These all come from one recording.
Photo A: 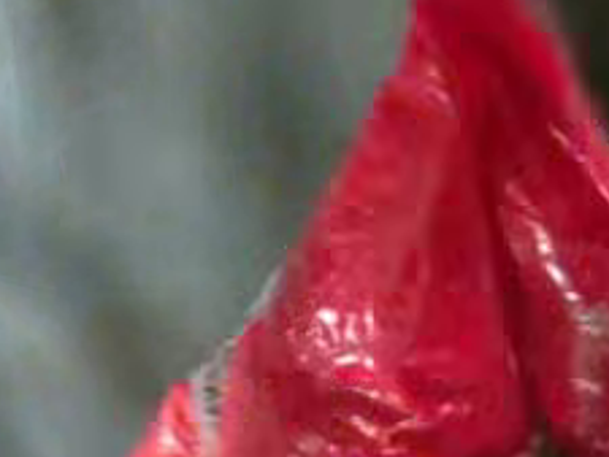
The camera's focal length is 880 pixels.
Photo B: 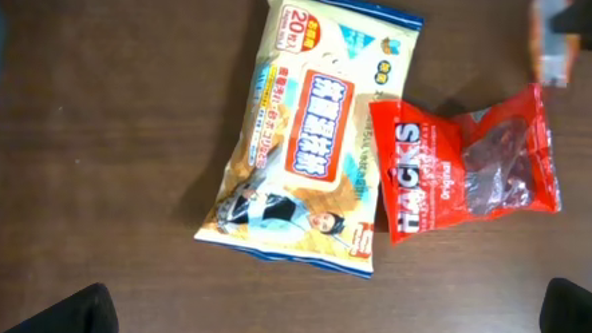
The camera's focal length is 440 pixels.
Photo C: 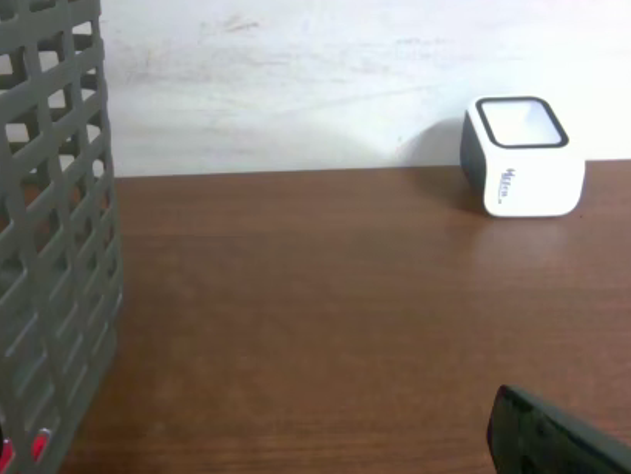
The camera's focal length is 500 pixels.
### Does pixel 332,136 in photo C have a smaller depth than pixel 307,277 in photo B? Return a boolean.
false

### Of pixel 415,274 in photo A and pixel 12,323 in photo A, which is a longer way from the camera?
pixel 12,323 in photo A

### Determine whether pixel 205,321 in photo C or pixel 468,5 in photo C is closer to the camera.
pixel 205,321 in photo C

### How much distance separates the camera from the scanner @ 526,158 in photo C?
502 millimeters

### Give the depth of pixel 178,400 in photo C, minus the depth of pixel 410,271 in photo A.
225 millimeters

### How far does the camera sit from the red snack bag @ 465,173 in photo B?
333 millimeters

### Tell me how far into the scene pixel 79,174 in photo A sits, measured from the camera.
134 millimeters

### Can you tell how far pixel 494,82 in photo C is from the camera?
600 millimeters

